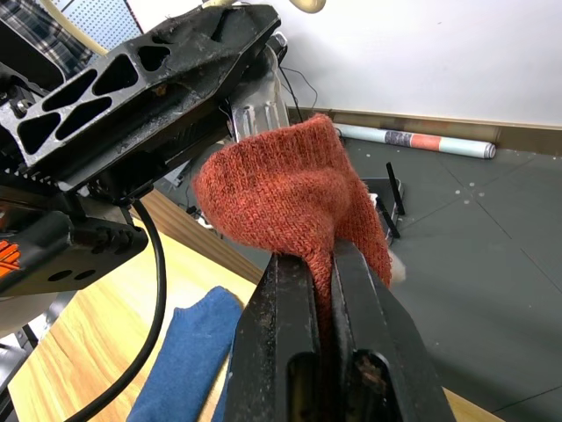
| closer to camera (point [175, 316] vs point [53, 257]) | point [53, 257] |
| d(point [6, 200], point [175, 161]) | 0.045m |
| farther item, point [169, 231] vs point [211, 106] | point [169, 231] |
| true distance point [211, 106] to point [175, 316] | 0.339m |
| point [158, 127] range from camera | 0.092m |
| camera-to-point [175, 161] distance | 0.111m |
